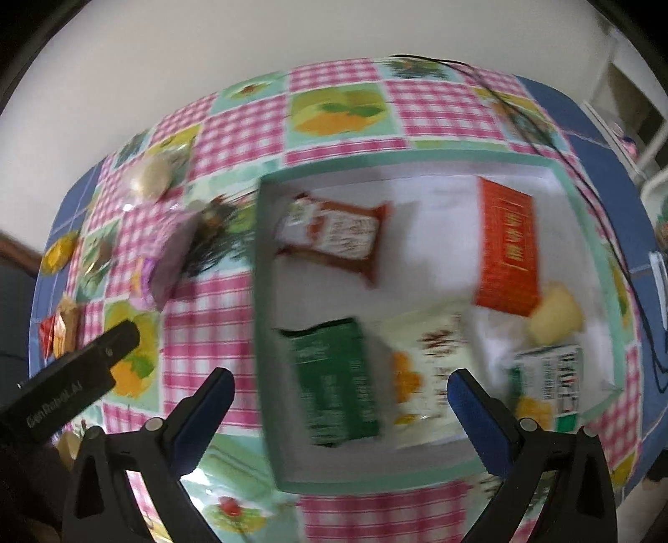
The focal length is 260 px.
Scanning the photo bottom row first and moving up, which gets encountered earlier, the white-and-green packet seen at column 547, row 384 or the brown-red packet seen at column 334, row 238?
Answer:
the white-and-green packet
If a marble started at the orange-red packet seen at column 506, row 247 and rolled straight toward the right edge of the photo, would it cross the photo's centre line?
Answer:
no
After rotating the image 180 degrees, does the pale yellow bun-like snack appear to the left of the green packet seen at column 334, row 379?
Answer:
yes
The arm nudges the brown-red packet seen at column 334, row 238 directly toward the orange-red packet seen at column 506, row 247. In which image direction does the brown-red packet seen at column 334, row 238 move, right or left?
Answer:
right
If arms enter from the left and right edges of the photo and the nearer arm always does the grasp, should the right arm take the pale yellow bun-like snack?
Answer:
yes
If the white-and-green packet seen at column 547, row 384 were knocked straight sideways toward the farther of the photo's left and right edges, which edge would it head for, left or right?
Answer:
left
